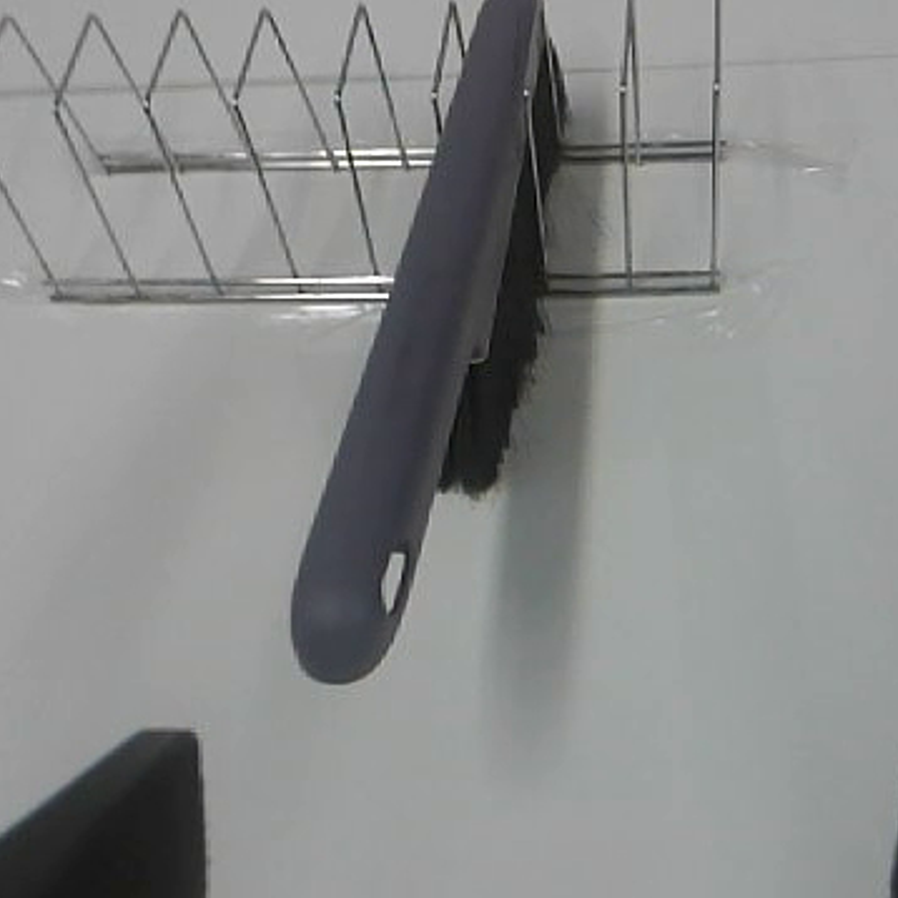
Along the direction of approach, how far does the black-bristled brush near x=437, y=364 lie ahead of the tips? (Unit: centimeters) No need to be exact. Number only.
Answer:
26
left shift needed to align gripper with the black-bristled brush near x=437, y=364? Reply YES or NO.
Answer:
YES.
